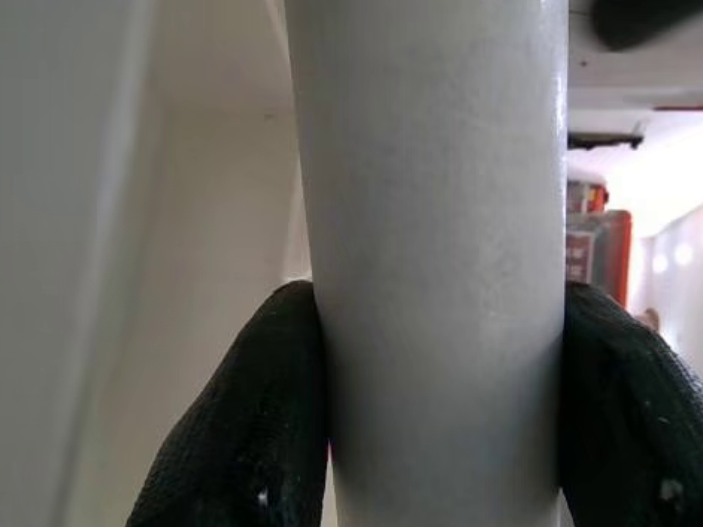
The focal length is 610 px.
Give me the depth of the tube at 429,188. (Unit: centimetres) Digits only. 6.8
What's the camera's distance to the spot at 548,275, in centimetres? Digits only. 7.4
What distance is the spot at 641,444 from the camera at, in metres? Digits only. 0.061
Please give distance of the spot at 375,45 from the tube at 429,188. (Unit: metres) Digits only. 0.017
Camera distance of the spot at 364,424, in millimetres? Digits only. 80
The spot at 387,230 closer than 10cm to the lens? Yes.
